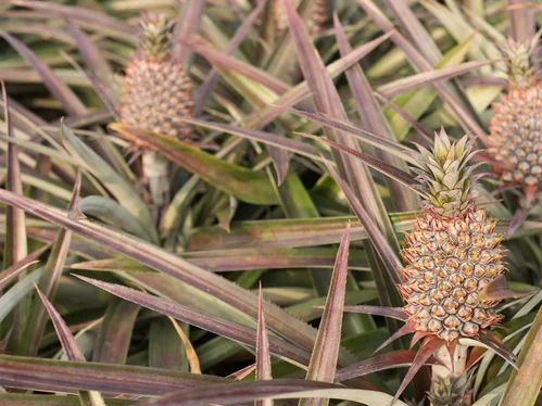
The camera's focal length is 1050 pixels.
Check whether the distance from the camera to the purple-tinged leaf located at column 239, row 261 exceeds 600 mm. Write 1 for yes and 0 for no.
1
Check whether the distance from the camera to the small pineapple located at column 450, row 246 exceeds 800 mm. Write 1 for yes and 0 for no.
1
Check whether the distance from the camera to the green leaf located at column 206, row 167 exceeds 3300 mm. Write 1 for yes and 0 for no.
0
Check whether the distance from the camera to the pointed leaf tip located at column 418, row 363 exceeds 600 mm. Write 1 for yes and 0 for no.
1
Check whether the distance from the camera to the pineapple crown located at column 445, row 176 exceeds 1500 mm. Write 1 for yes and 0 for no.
0
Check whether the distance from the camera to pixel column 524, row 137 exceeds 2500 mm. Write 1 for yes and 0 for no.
0
